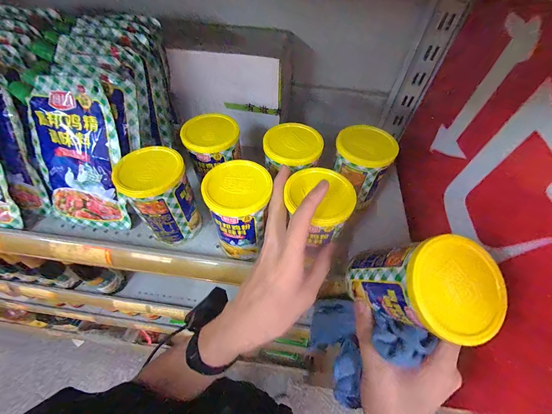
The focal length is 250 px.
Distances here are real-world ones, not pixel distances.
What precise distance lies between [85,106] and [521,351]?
66.41 inches

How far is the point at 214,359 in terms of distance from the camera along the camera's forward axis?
26.8cm

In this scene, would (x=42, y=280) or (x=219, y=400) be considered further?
(x=42, y=280)

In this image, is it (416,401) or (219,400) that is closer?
(416,401)

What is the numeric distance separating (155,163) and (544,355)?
1.587 m

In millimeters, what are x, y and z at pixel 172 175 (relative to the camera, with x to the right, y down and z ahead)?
(-115, -35, 276)

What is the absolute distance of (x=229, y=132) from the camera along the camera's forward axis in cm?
32.4

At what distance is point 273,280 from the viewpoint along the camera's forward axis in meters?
0.238

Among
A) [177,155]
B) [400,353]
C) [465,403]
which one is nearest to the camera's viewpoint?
[400,353]

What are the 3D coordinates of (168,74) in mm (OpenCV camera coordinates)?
(-159, -196, 369)

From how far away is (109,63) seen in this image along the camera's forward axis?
30.3 cm

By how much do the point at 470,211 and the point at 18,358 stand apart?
84.56 inches

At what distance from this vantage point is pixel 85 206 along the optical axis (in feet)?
1.120

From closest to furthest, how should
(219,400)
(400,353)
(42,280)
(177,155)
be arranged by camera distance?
(400,353)
(177,155)
(219,400)
(42,280)

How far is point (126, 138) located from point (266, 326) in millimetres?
287

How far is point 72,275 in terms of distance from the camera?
0.625 m

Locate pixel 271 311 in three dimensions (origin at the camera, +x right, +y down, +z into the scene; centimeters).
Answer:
(-0.5, 10.4, 24.7)

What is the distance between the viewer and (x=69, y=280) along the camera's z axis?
0.631 meters

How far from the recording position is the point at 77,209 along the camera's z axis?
0.344 meters

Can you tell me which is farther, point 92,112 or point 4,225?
point 4,225

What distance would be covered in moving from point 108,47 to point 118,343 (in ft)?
4.252

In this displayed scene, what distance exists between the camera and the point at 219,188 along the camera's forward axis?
10.52 inches
